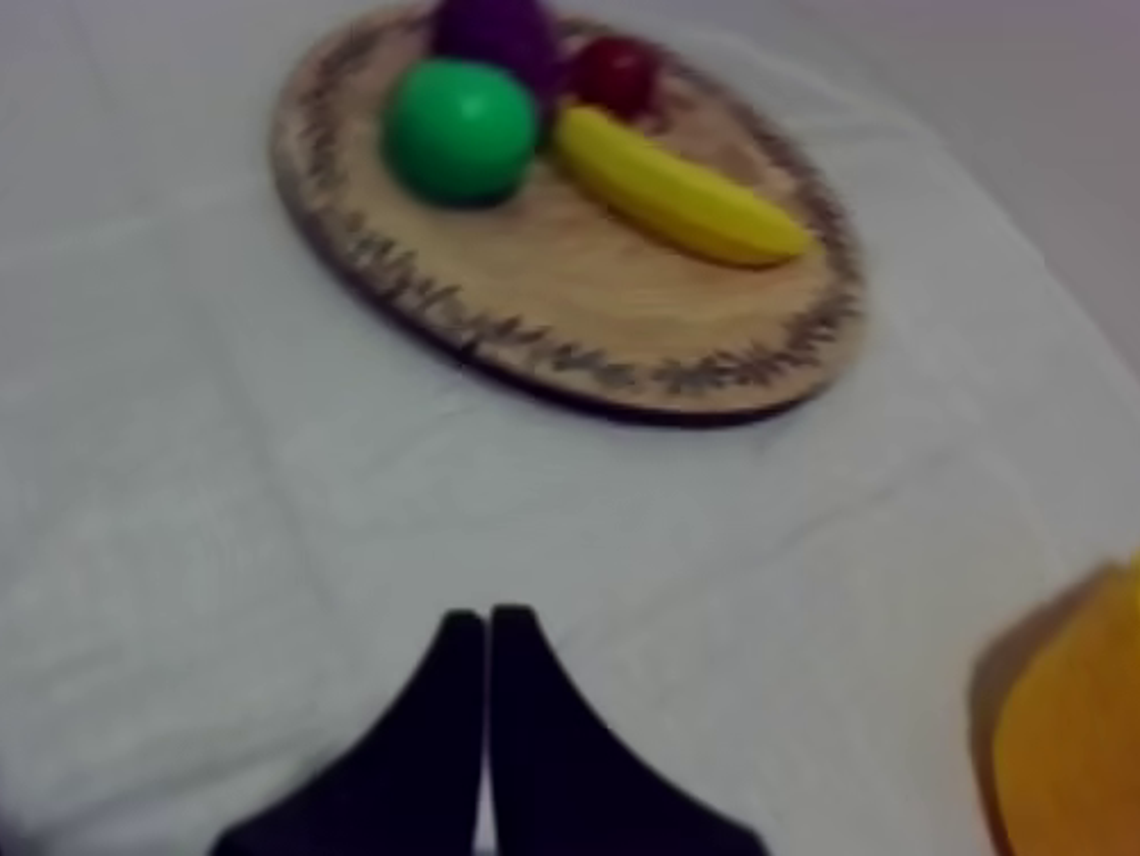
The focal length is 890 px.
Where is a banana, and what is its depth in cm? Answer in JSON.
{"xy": [679, 194], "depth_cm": 38.9}
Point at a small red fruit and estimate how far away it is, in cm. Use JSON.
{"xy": [617, 73], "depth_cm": 43.0}
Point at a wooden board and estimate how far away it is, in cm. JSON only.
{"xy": [645, 319], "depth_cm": 37.2}
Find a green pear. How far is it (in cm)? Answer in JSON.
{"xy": [458, 130], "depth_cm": 35.0}
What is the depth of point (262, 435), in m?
0.288
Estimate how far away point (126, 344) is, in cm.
28.9
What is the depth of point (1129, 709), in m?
0.240
